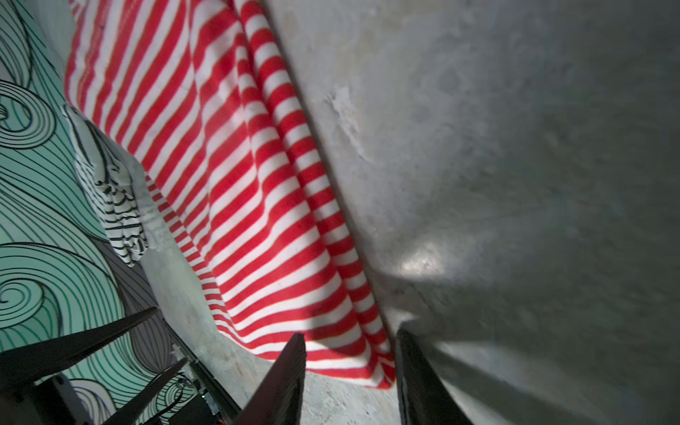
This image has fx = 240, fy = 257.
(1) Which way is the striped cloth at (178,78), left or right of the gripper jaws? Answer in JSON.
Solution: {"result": "left"}
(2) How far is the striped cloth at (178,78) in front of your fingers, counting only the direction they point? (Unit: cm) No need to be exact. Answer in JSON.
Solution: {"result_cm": 6}
